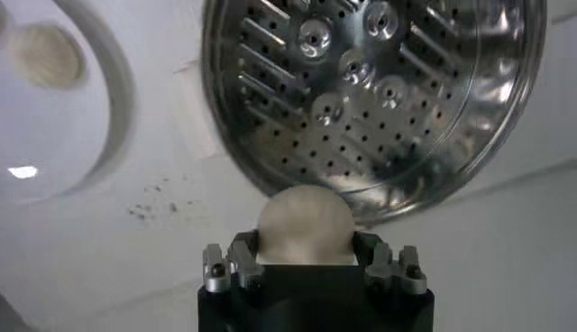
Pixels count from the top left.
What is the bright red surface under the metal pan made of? Unclear, but it's white, not red.
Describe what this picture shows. A black gripper holds a pale, rounded object beside a shiny perforated metal pan on a white surface, with part of a white dish at the left.
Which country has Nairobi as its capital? Kenya
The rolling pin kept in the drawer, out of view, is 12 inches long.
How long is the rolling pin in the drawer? The rolling pin is 12 inches long.
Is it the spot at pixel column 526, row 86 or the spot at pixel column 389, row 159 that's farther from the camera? My answer is the spot at pixel column 389, row 159.
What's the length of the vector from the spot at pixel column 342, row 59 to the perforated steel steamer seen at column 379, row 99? My estimate is 0.062 m.
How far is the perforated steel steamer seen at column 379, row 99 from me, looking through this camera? About 0.330 m from the camera.
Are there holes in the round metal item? Yes, it has many small holes.
